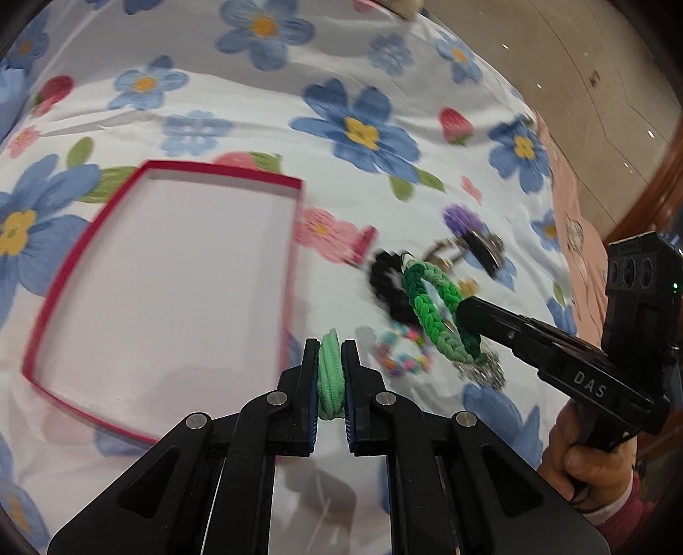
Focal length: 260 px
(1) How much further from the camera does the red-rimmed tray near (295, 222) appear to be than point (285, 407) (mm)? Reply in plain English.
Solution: Taking point (285, 407) as the reference, the red-rimmed tray near (295, 222) is farther away by 206 mm.
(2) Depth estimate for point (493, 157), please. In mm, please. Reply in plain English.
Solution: The distance from the camera to point (493, 157) comes out to 572 mm.
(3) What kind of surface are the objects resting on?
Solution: A white floral-print cloth
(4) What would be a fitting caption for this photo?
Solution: Grippers sorting colourful bands and accessories beside a tray.
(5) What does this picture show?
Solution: Black grippers, one holding a green braided loop and another a mint-green band, are over a flowered cloth with a white, red-edged tray and a small pile of hair ties and trinkets.
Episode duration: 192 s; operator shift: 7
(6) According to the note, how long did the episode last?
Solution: 192 s
